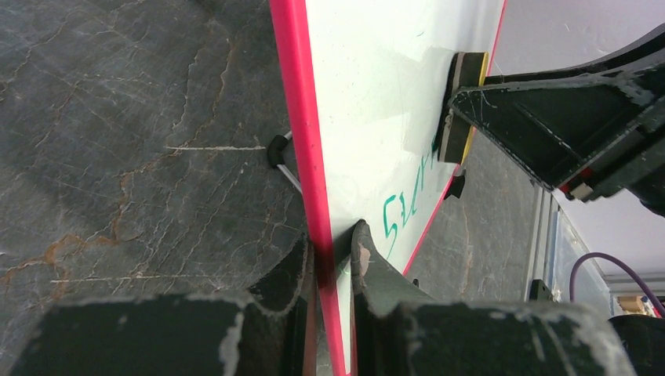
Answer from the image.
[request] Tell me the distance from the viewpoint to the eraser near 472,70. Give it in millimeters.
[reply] 206 mm
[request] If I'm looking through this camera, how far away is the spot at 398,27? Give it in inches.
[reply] 4.9 in
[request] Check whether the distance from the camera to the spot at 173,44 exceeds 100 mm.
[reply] Yes
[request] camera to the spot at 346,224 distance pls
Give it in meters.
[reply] 0.129 m
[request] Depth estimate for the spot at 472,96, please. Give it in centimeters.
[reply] 20.2 cm
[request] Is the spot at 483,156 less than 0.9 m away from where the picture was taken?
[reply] Yes
